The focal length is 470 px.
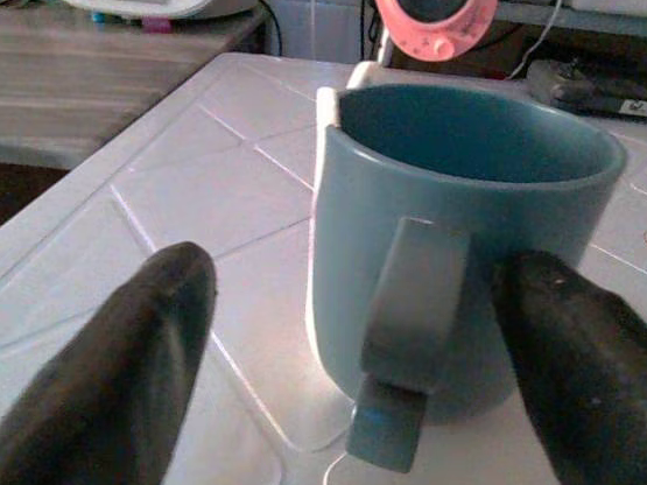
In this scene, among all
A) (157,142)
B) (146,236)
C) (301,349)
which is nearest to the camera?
(301,349)

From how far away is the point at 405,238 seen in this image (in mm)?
95

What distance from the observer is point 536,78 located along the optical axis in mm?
496

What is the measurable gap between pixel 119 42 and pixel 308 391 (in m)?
0.560

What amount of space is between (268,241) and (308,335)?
6.9 centimetres

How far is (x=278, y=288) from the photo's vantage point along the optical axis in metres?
0.208

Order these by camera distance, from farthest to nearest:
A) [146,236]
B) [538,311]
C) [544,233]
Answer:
1. [146,236]
2. [544,233]
3. [538,311]

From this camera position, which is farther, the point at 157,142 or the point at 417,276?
the point at 157,142

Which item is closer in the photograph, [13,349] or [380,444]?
[380,444]

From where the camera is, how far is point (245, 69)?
519 millimetres

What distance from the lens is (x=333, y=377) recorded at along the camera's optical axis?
0.467 ft

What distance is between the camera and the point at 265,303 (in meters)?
0.198

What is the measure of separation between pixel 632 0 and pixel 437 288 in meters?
0.587

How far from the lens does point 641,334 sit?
0.066 meters

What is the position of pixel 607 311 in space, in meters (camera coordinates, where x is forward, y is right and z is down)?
(0.070, 0.042, 0.010)

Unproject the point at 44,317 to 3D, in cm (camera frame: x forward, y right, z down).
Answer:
(18.0, -10.8, 2.9)

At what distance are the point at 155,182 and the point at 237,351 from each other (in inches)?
5.99

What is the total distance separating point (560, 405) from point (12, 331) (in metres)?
0.182

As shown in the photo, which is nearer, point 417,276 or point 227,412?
point 417,276

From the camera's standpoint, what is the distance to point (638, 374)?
0.061 metres

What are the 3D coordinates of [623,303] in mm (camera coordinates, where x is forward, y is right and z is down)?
(72, 45, 9)

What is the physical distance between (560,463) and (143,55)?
572 mm

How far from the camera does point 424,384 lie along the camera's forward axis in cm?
8.1
